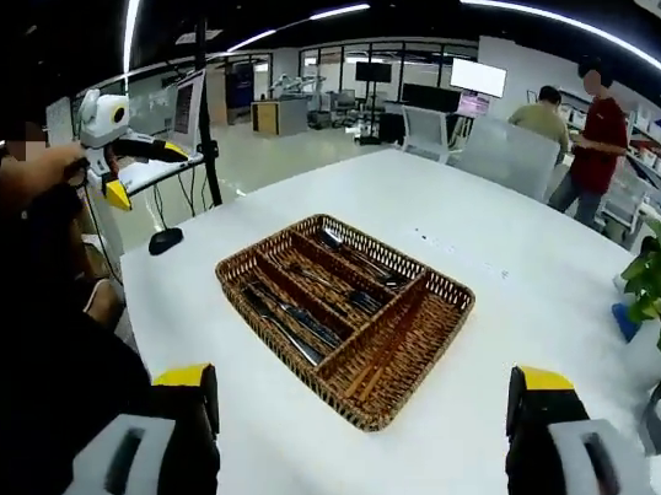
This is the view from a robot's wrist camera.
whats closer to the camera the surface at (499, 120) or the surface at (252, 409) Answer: the surface at (252, 409)
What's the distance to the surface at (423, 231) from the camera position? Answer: 57.3 centimeters
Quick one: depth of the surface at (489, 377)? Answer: 27.9 centimeters
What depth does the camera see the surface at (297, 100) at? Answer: 456.7 centimeters
